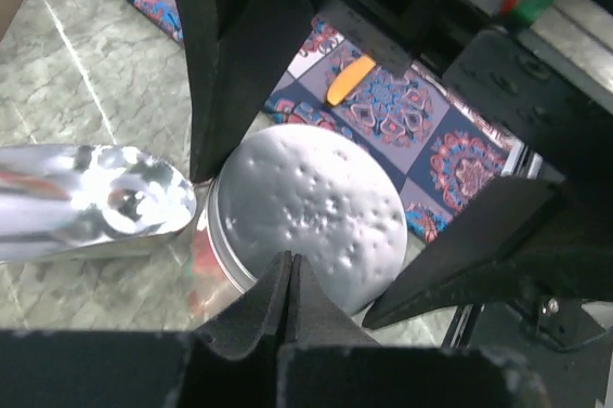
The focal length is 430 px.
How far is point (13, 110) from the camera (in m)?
0.24
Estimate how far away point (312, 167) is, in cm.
17.8
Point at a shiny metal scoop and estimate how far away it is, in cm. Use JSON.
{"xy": [51, 200], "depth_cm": 17.3}
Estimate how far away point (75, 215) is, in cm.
17.9
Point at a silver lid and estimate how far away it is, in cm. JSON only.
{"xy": [299, 189], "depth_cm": 17.1}
